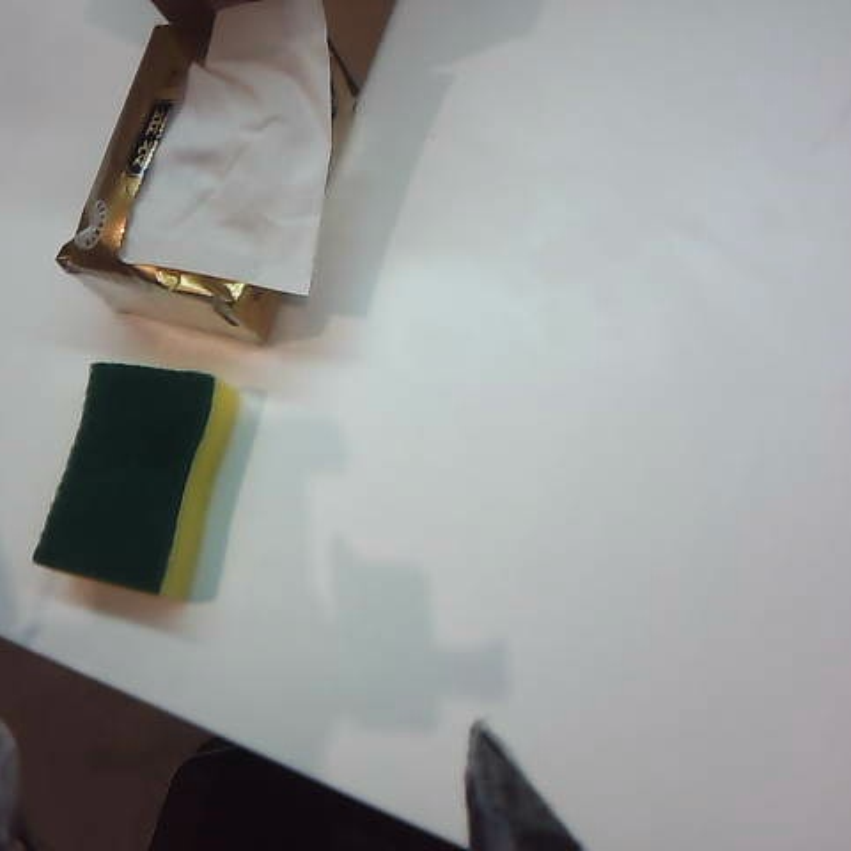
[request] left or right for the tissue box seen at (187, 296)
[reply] left
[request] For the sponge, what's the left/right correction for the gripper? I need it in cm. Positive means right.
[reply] -8.0
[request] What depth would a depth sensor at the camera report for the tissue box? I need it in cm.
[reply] 35.9
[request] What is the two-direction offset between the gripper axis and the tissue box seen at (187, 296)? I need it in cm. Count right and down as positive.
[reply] -5.6, 5.8
